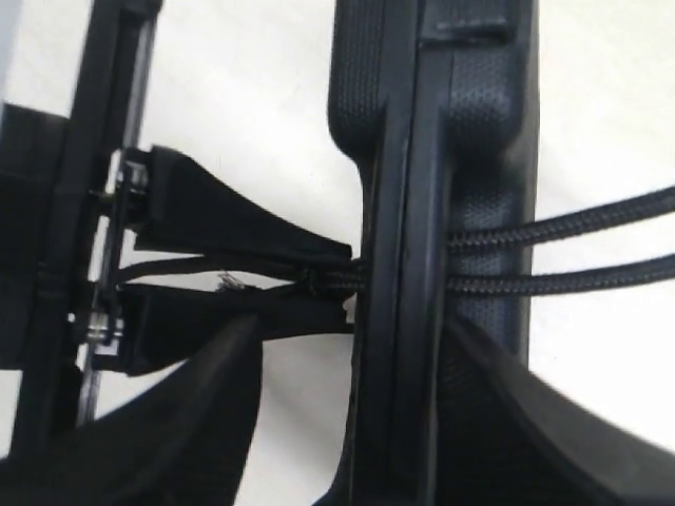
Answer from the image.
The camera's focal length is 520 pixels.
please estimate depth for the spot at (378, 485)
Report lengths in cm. Roughly 10.7 cm from the viewpoint.
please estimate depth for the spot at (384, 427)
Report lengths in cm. Roughly 10.7 cm from the viewpoint.
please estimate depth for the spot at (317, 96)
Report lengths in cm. Roughly 35.6 cm from the viewpoint.
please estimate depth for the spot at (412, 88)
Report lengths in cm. Roughly 11.4 cm from the viewpoint.
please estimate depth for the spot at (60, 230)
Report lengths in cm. Roughly 14.1 cm from the viewpoint.
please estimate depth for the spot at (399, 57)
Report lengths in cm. Roughly 11.6 cm from the viewpoint.
